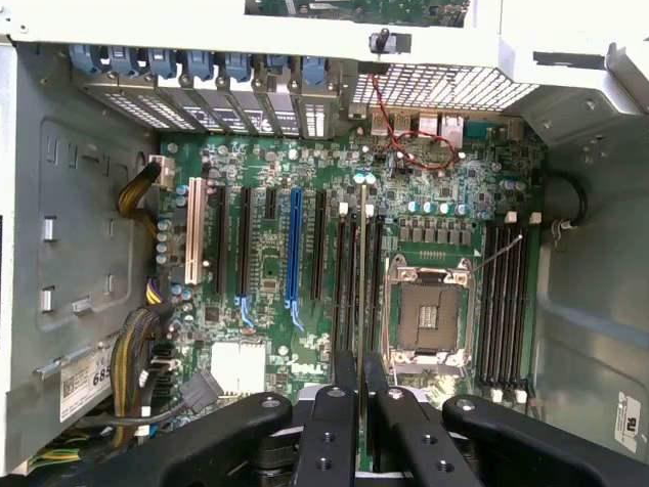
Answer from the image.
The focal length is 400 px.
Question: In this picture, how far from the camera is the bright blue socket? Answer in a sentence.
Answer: The bright blue socket is at a depth of 329 mm.

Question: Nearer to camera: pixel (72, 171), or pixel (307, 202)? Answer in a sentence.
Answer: Weighing pixel (72, 171) against pixel (307, 202) for camera distance, the nearer is pixel (72, 171).

